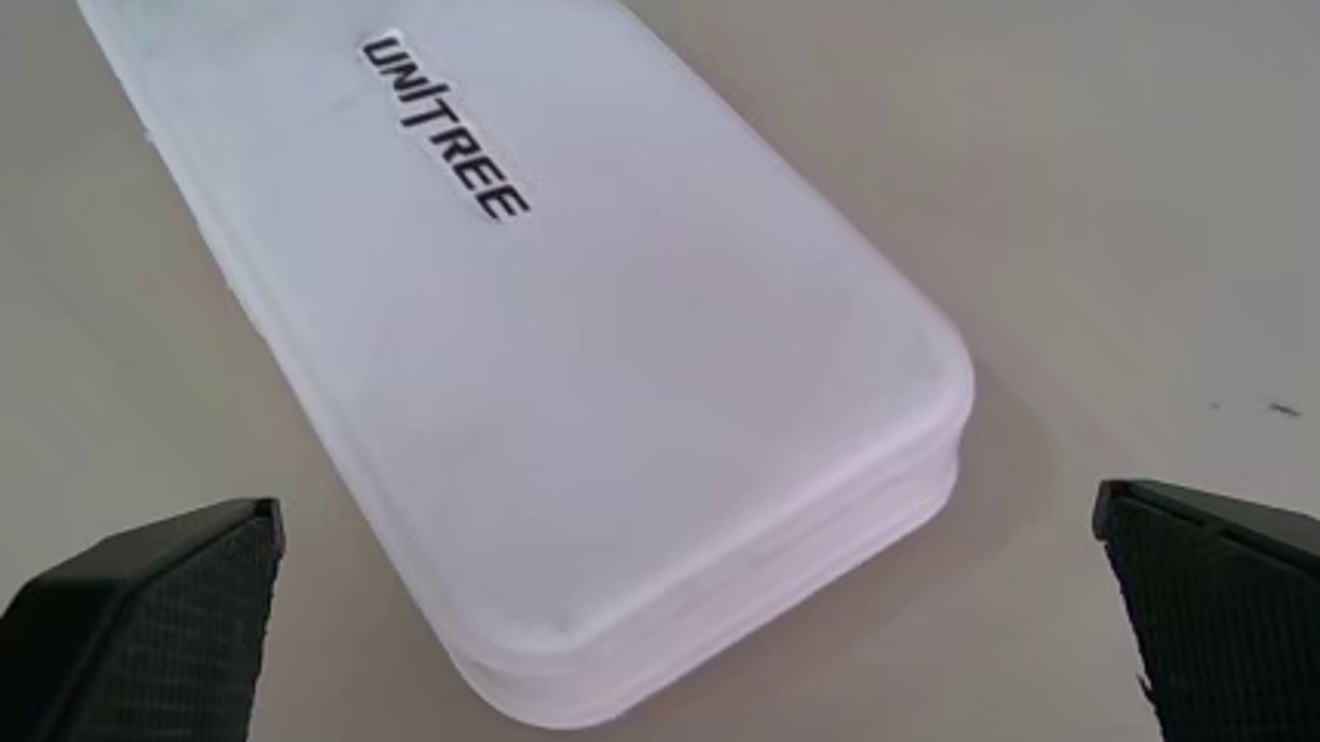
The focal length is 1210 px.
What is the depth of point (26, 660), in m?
0.067
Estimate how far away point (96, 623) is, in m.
0.070
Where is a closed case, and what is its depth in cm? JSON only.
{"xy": [521, 269], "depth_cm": 18.2}
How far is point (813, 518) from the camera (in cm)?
15.7
